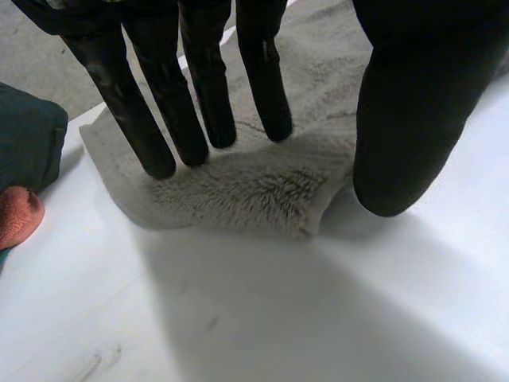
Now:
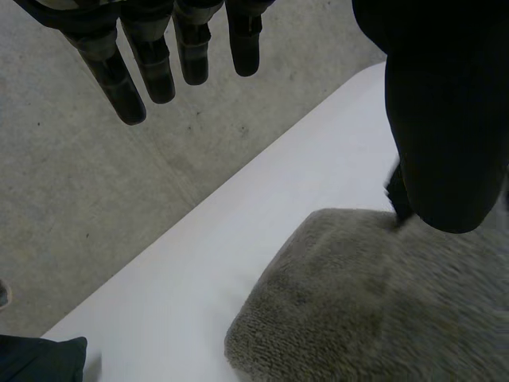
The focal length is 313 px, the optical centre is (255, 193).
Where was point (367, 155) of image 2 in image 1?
out of view
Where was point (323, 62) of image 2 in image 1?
out of view
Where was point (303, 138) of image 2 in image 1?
out of view
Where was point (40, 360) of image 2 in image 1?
[12, 94]
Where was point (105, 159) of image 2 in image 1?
out of view
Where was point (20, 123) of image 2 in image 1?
out of view
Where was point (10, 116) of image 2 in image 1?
out of view
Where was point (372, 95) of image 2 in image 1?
out of view
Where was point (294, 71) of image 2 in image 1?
out of view
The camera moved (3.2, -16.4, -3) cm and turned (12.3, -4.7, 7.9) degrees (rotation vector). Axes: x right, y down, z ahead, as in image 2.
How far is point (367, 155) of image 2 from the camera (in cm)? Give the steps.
In image 1: out of view, so can't triangulate
Estimated depth ~ 45.9 cm
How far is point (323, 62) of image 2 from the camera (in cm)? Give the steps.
In image 1: out of view, so can't triangulate
Estimated depth ~ 87.6 cm
